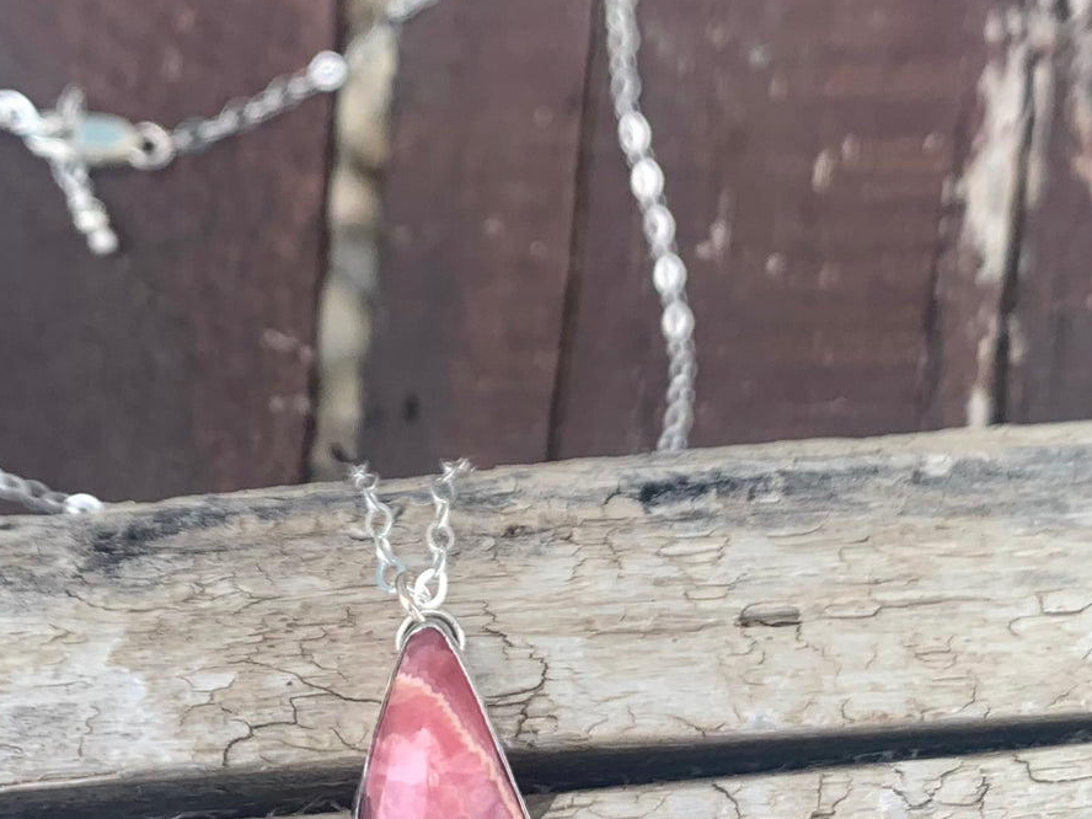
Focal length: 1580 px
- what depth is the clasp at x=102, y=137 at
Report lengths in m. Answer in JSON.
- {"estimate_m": 0.199}
